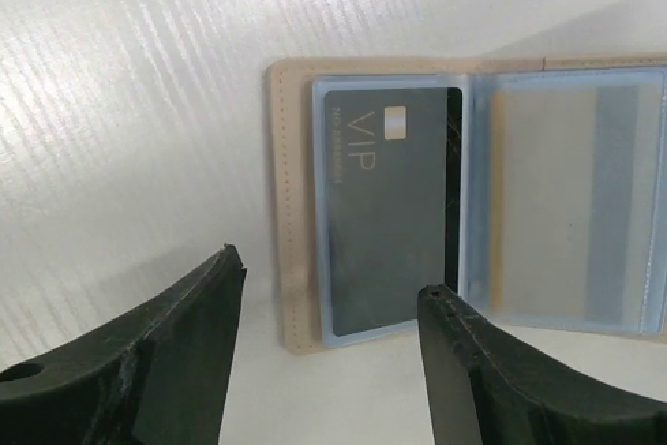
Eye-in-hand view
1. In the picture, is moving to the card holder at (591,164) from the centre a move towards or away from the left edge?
away from
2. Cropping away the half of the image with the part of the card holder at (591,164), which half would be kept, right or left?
left
